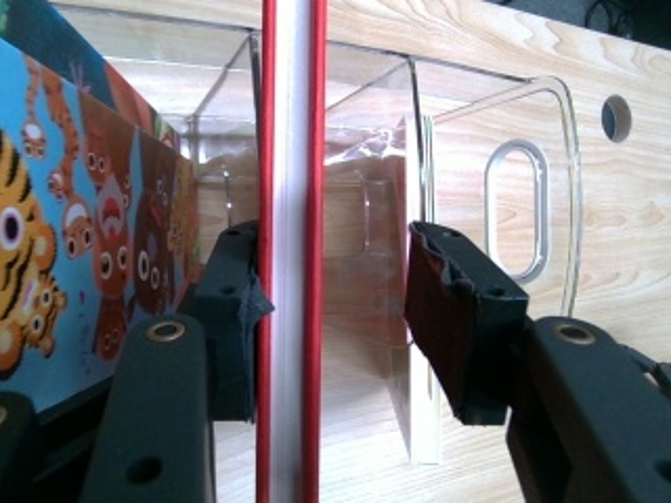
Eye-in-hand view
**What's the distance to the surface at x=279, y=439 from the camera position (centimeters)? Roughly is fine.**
I'd estimate 10cm.

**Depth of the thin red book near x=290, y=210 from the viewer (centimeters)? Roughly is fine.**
The depth is 10cm.

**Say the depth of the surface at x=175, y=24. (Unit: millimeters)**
The surface at x=175, y=24 sits about 167mm away.

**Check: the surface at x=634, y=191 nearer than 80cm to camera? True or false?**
True

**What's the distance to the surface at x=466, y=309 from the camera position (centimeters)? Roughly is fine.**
I'd say 8cm.

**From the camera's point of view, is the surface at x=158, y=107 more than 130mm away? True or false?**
True

